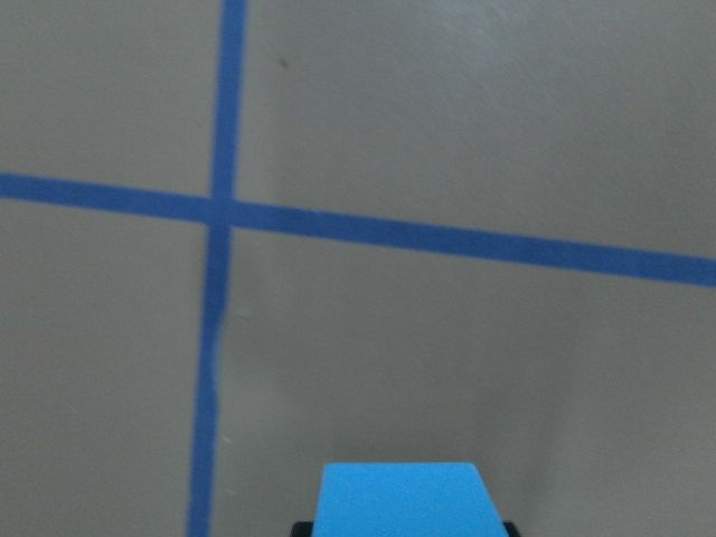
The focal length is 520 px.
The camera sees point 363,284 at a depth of 7.9 inches.
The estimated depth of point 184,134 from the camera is 8.0 inches.
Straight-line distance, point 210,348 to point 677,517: 7.5 inches.
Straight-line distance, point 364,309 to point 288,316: 1.2 inches.
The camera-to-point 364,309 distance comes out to 7.9 inches.
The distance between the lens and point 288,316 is 8.0 inches.
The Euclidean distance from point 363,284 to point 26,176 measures 5.7 inches.
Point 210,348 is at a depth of 8.1 inches.
